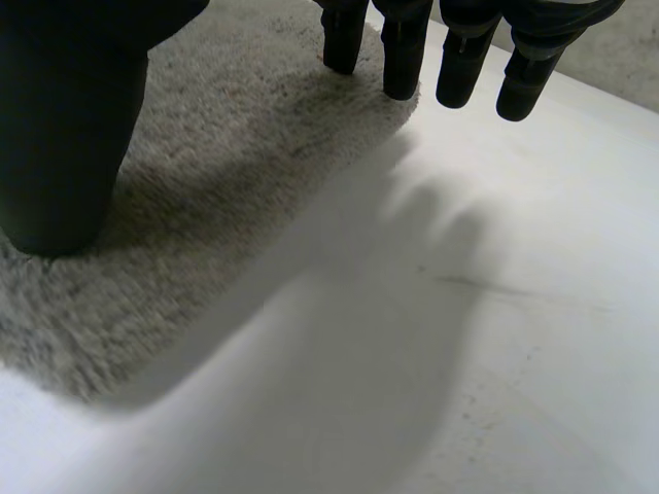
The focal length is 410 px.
pixel [500, 386]-to-pixel [554, 106] depth gap	27 cm
pixel [379, 259] vs pixel [377, 356] farther	Pixel [379, 259]
pixel [591, 464] distance from lens	12 cm
pixel [81, 342] depth value	11 cm
